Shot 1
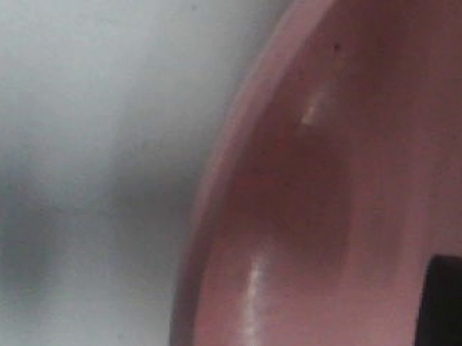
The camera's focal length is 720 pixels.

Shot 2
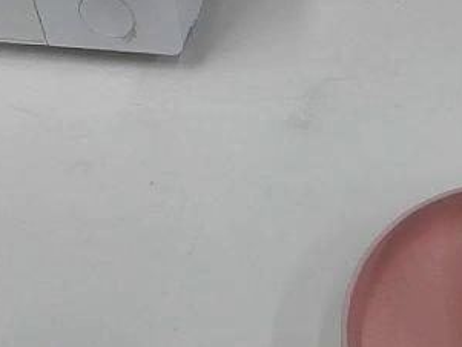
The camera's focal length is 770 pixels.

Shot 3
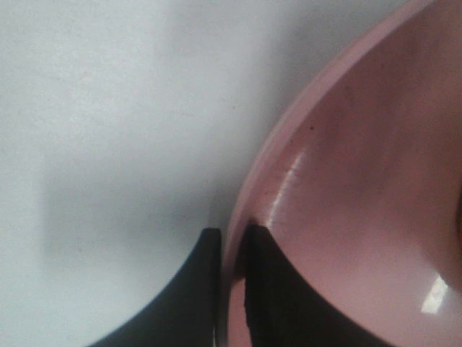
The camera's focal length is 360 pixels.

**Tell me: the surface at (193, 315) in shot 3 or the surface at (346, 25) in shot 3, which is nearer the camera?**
surface at (193, 315) in shot 3

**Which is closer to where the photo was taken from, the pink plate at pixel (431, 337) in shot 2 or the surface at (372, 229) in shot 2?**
pink plate at pixel (431, 337) in shot 2

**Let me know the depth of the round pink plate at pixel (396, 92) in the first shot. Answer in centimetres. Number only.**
12.8

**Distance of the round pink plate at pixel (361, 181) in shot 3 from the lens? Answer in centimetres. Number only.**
11.5

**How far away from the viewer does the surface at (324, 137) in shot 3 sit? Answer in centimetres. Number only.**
10.8

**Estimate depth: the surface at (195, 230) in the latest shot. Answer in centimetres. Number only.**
12.0

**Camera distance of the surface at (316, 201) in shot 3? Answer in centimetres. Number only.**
11.5

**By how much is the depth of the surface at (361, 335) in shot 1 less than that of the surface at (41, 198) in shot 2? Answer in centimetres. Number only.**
32.3

